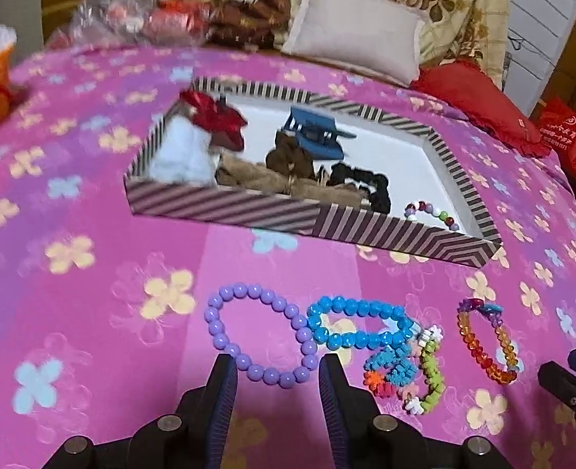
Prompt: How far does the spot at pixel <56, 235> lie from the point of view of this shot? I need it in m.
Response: 0.205 metres

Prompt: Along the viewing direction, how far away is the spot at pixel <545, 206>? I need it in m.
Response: 0.452 metres

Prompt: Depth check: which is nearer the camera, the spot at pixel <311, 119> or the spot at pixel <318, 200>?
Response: the spot at pixel <318, 200>

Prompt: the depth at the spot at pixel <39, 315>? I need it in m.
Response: 0.158 metres

